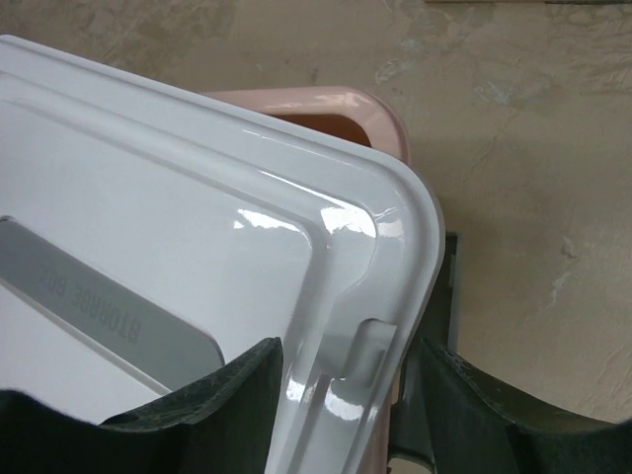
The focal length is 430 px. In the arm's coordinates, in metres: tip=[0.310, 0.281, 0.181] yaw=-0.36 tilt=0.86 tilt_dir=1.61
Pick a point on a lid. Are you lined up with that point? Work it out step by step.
Lid: pixel (167, 229)
Going straight down, the gripper lands at: (355, 344)
Gap right in the image: about -0.088 m
Gap up in the image: about 0.044 m
Image right, in the arm's axes = (cos(yaw), sin(yaw)) = (cos(-0.36), sin(-0.36)) = (0.936, -0.352)
Image up, in the arm's axes = (-sin(yaw), cos(yaw)) = (0.352, 0.936)
Move = gap right * image right + gap up * image up = -0.088 * (0.936, -0.352) + 0.044 * (0.352, 0.936) = (-0.067, 0.072) m
New position = tip + move = (0.310, 0.281) + (-0.067, 0.072) = (0.243, 0.353) m
Distance to move = sqrt((-0.067)^2 + 0.072^2) = 0.098 m
Lined up (within 0.02 m)? 0.098 >= 0.02, so no
